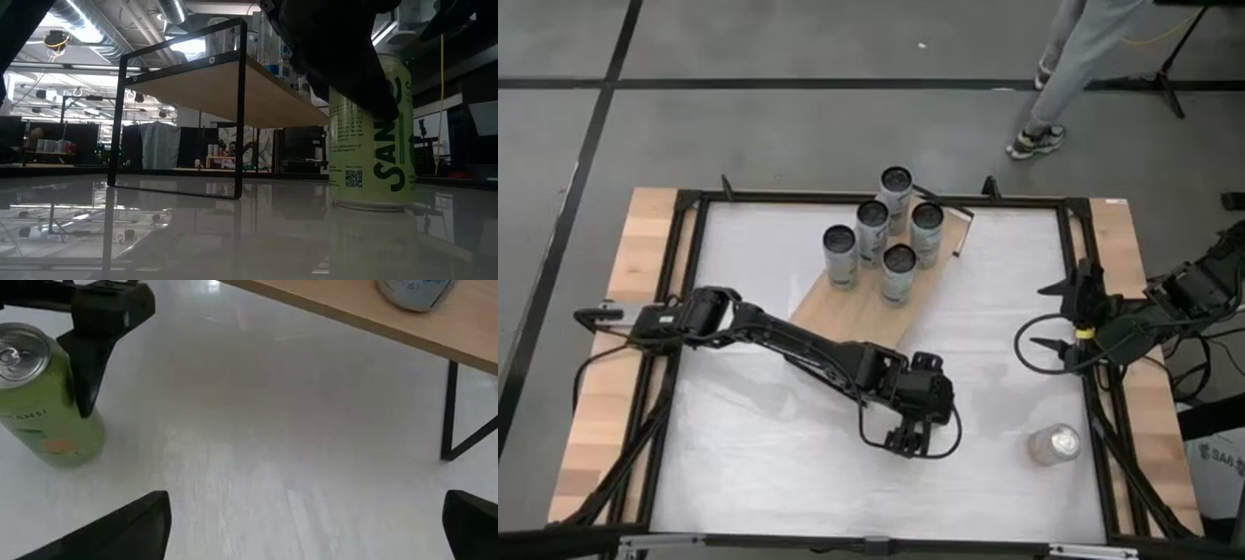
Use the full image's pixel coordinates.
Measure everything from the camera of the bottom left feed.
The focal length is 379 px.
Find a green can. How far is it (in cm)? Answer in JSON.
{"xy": [31, 394], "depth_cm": 24.1}
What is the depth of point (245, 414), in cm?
39.5
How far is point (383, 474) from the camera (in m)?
0.387
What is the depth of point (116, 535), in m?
0.076
